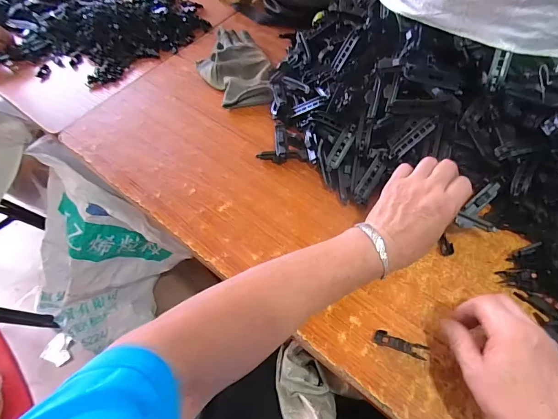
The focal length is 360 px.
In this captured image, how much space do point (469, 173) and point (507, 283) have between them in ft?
0.47

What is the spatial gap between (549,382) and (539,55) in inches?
13.63

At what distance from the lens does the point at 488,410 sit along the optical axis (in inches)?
10.80

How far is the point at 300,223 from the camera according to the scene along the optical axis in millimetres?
478

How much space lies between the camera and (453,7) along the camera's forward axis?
0.41 metres

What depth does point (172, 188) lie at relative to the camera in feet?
1.76

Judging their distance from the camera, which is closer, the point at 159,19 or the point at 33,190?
the point at 159,19

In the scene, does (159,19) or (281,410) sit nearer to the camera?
(281,410)

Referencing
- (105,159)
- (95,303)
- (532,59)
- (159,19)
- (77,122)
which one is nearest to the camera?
(532,59)

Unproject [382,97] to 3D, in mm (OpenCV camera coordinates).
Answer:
(139, -150, 469)

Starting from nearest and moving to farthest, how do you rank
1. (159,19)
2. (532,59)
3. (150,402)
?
(150,402) → (532,59) → (159,19)

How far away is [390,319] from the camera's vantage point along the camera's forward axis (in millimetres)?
388

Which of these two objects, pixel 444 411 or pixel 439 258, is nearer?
pixel 444 411

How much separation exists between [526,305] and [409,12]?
15.31 inches

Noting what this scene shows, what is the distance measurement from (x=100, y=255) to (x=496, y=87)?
2.766ft

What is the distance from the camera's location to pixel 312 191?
1.639 feet

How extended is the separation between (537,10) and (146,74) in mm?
616

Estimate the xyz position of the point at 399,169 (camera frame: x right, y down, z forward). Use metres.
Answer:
(0.137, -0.046, 0.396)

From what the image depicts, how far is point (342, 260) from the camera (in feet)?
1.11

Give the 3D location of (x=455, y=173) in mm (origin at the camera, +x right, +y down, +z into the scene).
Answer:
(191, -39, 373)

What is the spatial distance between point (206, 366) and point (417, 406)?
0.22 metres

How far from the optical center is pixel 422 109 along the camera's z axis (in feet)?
1.43

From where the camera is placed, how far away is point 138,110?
2.093 feet
